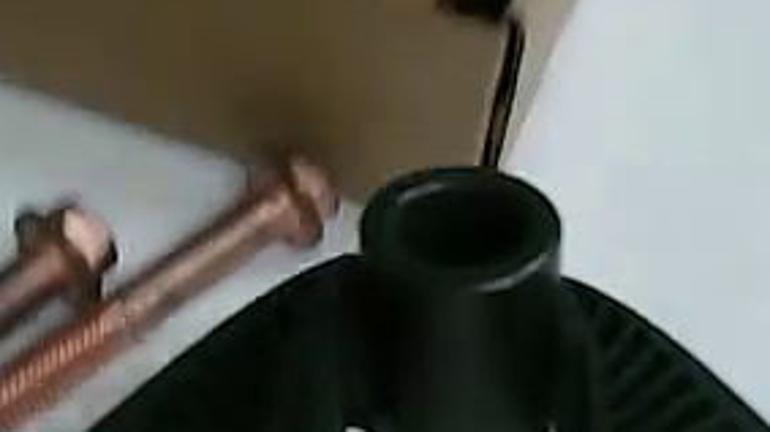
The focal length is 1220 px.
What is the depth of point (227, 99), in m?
0.247
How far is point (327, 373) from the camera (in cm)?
11.8
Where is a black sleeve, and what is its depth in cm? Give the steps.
Position in the image: (466, 289)
Opposite edges: (382, 364), (561, 356)
Span in pixels = sqrt((561 - 382)^2 + (364 - 356)^2) = 179 px
Physical span: about 1.8 cm
Distance = focal length * physical span / span in pixels = 1220 * 1.8 / 179 = 12.3 cm
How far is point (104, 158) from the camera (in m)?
0.251
